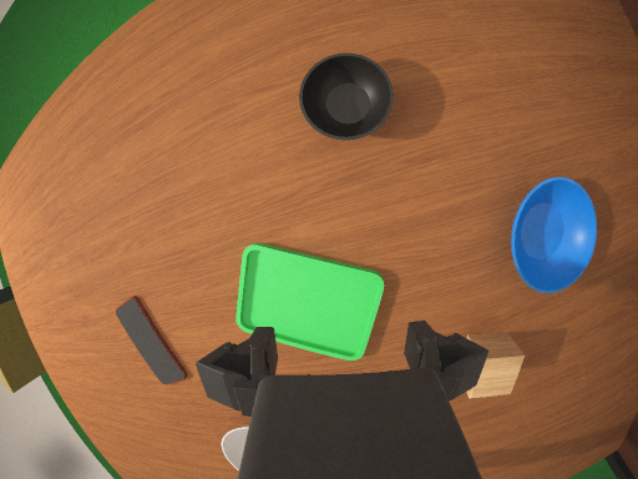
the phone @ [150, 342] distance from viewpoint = 36.1 cm
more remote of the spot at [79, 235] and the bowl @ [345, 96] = the spot at [79, 235]
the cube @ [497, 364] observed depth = 23.4 cm
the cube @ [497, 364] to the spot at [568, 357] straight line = 16.9 cm
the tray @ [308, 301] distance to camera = 30.7 cm
